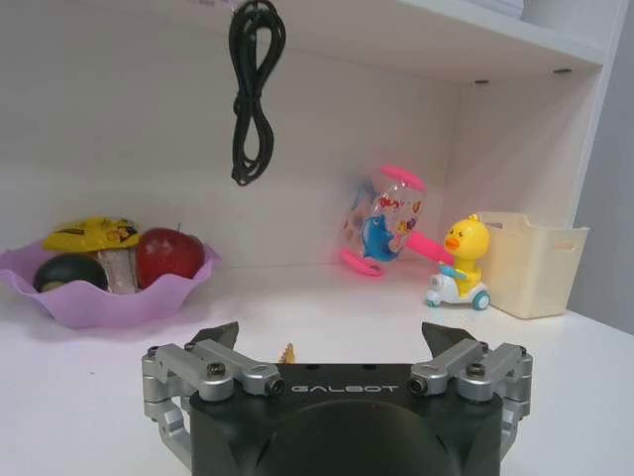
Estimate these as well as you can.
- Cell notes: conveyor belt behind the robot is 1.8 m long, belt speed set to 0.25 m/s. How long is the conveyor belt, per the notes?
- 1.8 m
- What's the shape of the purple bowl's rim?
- The rim is wavy, like a scalloped edge.
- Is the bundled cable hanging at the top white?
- No, the bundled cable is black.
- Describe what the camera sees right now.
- A gripper faces a white shelf with a purple bowl of fruit and a yellow packet on the left, a hanging bundled cord, and a clear-and-pink item, a duck toy on a scooter and a cream bin on the right.
- Quick one: depth of the surface at (19, 230) in inches?
- 18.4 in.
